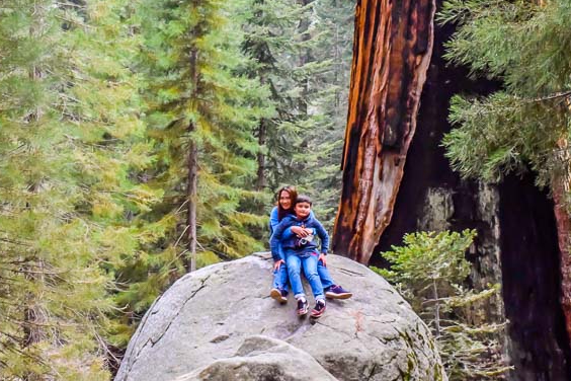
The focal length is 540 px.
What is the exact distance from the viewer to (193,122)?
1074 cm

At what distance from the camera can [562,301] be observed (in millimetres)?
4944

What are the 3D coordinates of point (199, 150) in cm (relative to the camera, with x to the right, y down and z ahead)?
(-193, -91, 1213)

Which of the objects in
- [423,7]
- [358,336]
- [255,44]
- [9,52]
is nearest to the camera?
[358,336]

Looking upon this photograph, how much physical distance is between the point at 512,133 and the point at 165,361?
3.30 metres

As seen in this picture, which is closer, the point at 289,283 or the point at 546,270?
the point at 289,283

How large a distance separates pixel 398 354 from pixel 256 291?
45.2 inches

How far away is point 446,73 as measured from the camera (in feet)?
17.1

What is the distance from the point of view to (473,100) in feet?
16.4

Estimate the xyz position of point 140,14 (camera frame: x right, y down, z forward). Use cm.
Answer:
(-329, -398, 1205)

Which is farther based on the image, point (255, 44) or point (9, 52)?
point (255, 44)

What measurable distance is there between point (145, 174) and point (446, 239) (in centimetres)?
1181

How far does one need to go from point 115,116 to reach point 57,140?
2984 mm

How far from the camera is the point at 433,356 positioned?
3.88m

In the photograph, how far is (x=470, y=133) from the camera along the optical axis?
4.52m

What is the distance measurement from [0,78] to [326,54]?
23.5 m

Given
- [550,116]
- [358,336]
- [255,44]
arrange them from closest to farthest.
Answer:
[358,336] < [550,116] < [255,44]

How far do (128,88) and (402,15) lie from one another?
5974mm

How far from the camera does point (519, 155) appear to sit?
4.71 m

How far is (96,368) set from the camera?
26.0ft

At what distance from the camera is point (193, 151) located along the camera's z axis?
1116 cm

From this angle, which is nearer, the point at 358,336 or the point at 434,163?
the point at 358,336

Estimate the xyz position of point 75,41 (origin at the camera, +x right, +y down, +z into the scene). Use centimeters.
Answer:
(-307, -218, 779)
